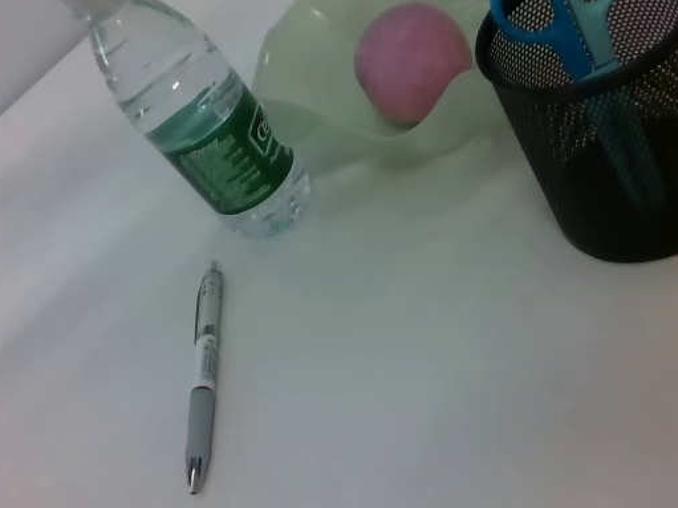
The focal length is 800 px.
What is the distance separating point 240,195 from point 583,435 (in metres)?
0.227

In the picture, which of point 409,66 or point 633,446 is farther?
point 409,66

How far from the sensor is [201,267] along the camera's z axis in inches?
19.42

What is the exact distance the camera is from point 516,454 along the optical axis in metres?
0.312

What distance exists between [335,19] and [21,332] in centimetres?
29.4

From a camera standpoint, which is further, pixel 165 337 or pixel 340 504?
pixel 165 337

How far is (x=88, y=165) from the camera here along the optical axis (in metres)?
0.655

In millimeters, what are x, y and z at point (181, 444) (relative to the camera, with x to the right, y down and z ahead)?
(-79, 96, 406)

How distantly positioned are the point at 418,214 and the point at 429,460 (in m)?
0.143

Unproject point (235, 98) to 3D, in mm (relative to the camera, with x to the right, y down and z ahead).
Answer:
(-54, -81, 423)

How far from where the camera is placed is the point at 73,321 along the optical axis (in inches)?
20.61

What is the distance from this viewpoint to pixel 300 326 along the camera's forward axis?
1.368 feet

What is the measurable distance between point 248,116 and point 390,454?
0.195 metres

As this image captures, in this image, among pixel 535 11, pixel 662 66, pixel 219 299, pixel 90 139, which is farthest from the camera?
pixel 90 139

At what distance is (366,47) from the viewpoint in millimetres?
446

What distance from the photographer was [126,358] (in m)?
0.472

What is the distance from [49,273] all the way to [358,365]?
0.965 feet

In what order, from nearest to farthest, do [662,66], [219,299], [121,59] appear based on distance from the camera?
[662,66] → [121,59] → [219,299]

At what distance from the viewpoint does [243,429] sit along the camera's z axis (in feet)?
1.285

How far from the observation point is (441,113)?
385mm

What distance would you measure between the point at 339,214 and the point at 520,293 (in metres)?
0.135

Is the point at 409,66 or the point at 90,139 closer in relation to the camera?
the point at 409,66

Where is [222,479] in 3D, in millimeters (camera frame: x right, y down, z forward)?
(-55, 106, 379)
